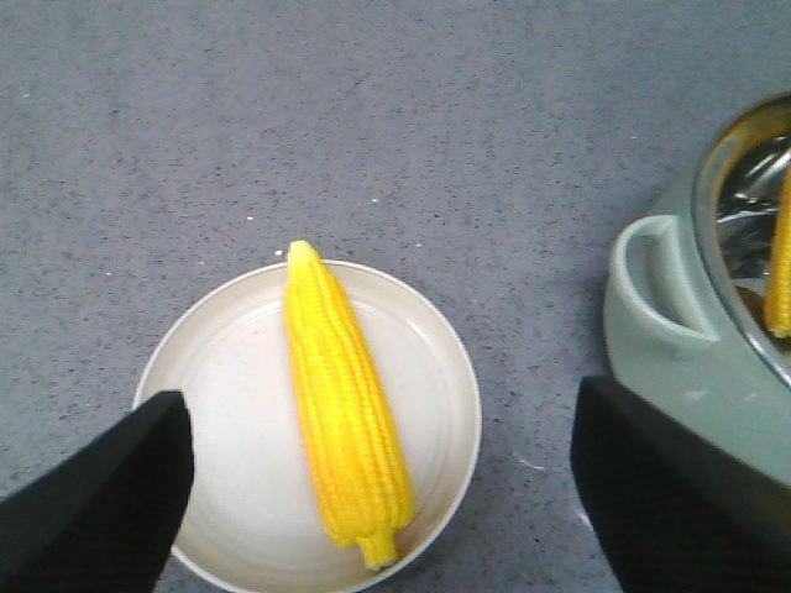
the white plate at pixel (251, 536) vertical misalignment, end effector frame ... Down by 17.7 cm
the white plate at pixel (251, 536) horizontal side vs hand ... Left
